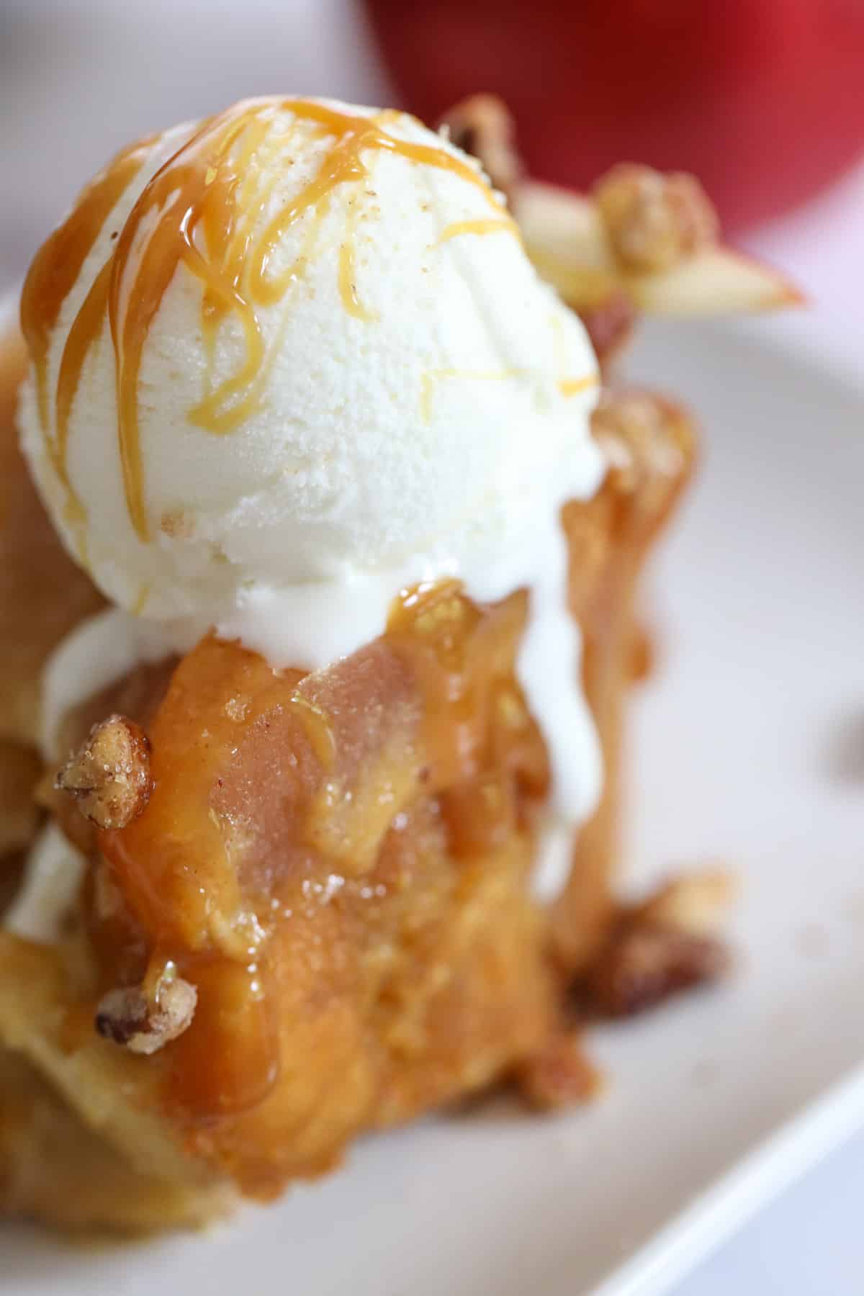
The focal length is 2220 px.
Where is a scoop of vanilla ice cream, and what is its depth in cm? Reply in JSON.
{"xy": [330, 411], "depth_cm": 18.4}
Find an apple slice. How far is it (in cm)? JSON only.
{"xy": [600, 271], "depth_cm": 23.4}
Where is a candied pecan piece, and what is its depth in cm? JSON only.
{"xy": [664, 946], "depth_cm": 22.8}
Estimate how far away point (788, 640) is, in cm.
26.6
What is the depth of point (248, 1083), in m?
0.185
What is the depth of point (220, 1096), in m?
0.185
